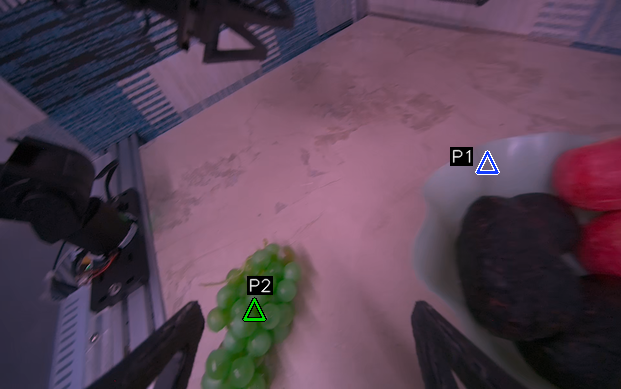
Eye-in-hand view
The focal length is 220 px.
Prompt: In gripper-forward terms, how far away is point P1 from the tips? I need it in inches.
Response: Roughly 5.4in

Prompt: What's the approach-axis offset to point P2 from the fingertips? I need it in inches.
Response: Roughly 2.4in

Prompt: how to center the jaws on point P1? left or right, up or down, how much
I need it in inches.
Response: Right by 7.0in, up by 0.6in

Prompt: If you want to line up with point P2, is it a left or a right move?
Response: Left

